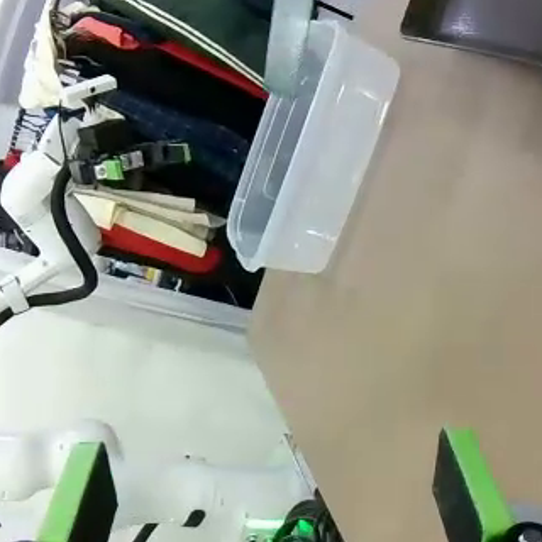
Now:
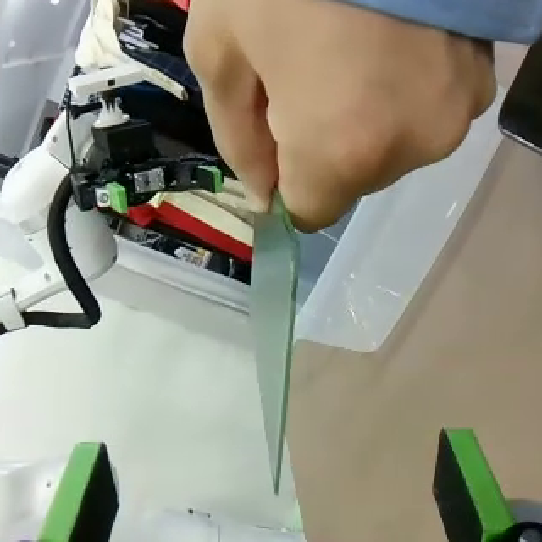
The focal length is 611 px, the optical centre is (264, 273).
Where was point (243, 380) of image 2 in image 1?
[207, 380]
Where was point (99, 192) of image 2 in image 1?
[97, 168]
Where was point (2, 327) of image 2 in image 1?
[9, 311]
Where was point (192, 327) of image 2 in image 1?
[154, 337]
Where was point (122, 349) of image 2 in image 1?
[93, 365]
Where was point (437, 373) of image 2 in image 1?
[372, 265]
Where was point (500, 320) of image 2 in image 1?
[409, 212]
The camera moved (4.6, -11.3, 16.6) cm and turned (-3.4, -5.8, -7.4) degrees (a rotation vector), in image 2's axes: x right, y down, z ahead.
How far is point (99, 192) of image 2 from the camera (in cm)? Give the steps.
Same point in image 1: (97, 168)
Lens distortion: too large to triangulate
Depth by eye ≈ 55.4 cm
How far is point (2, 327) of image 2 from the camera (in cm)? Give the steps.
Same point in image 1: (9, 311)
Lens distortion: too large to triangulate
Depth by eye ≈ 76.5 cm
